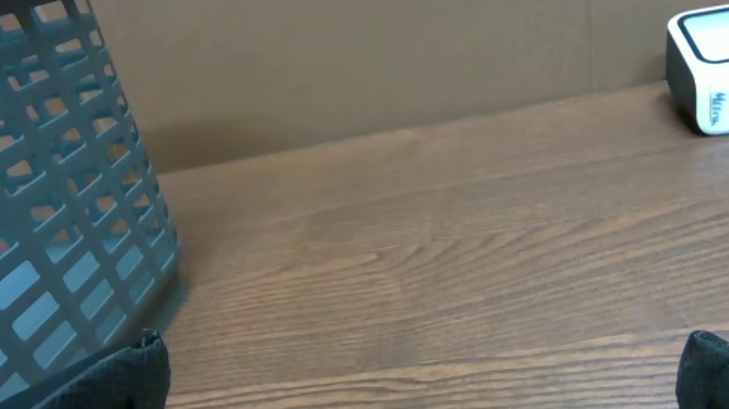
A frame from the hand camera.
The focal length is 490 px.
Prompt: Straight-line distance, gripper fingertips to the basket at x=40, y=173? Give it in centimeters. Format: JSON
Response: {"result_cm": 28.2}

